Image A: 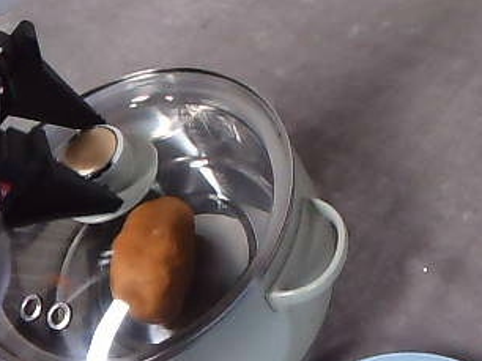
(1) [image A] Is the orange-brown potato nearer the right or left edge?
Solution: left
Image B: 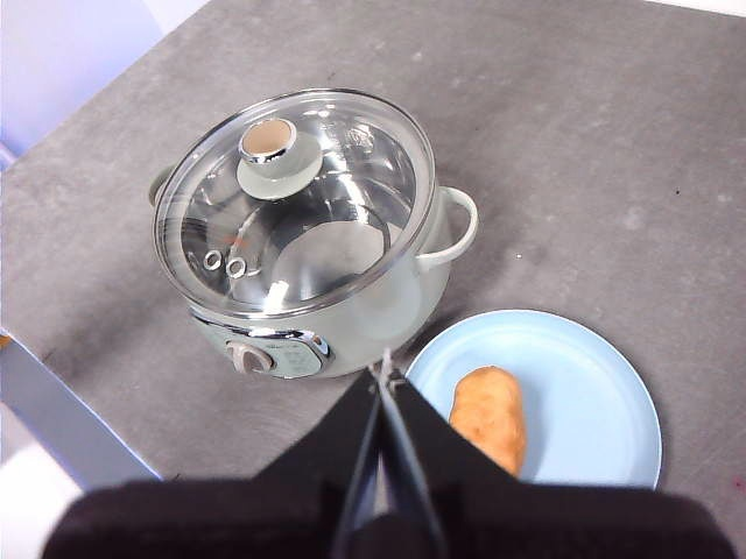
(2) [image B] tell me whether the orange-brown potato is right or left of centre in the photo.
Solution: right
